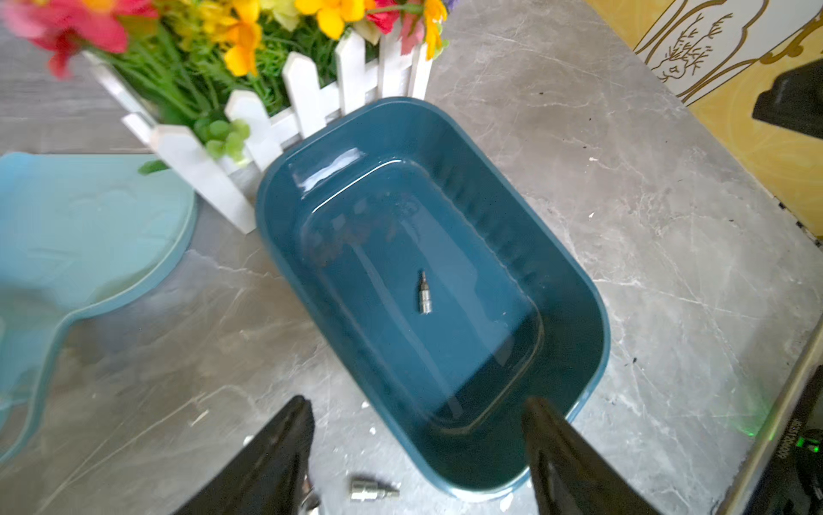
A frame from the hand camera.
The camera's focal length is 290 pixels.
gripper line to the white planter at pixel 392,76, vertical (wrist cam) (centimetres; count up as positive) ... 10
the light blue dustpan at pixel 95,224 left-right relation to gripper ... left
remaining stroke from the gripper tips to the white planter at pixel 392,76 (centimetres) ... 19
